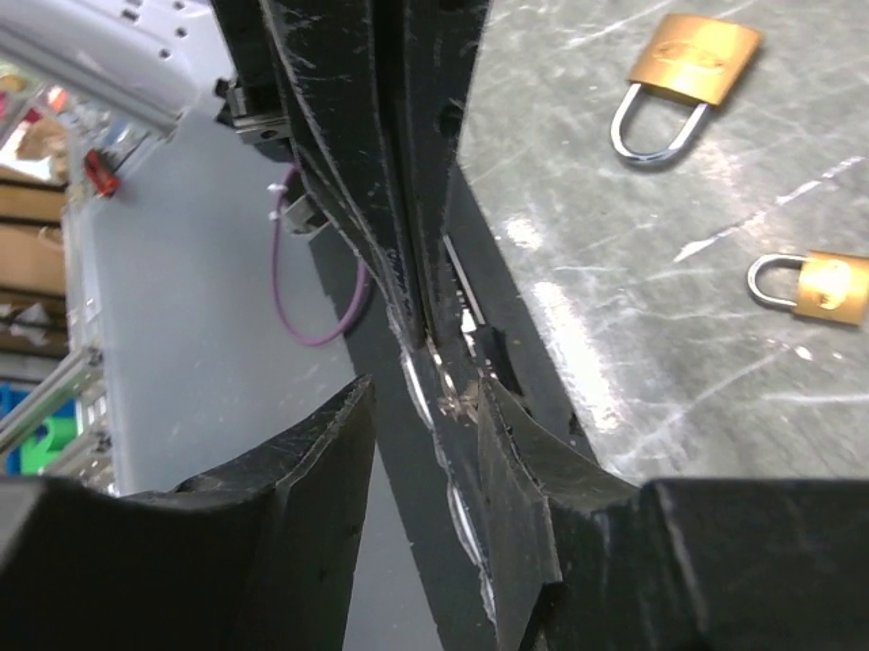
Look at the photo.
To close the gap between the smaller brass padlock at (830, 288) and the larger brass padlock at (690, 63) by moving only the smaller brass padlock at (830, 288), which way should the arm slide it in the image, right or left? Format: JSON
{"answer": "left"}
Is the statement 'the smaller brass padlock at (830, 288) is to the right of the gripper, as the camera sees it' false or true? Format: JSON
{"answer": "true"}
